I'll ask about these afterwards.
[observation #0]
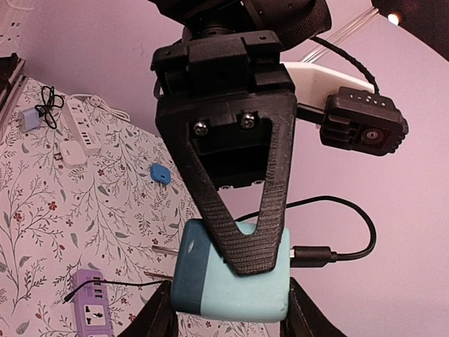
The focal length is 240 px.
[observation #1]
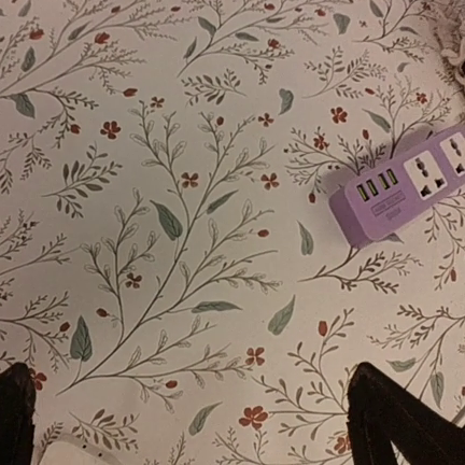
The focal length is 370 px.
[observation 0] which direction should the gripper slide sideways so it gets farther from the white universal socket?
right

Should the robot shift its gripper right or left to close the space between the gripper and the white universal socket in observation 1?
right

